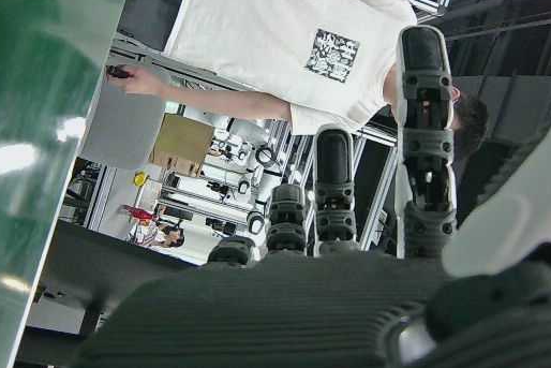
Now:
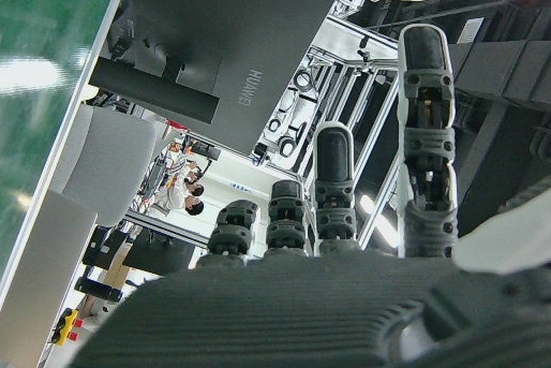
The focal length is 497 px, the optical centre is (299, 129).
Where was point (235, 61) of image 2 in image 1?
hidden
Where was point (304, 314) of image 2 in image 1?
on the gripper
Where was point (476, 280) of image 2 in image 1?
on the gripper
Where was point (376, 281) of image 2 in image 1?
on the gripper
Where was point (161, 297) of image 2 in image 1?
on the gripper
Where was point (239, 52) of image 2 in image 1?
hidden
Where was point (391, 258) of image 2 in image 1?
on the gripper
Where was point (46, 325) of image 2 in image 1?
out of view
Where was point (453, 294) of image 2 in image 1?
on the gripper
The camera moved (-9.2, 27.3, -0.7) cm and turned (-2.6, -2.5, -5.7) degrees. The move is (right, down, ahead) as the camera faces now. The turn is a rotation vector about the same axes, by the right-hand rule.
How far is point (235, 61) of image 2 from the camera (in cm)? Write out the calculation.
Same point in image 1: hidden, so can't triangulate
Depth by eye ≈ 64.3 cm
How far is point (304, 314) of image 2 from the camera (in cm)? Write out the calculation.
Same point in image 1: it moves with the camera, so can't triangulate
Depth by eye ≈ 8.6 cm
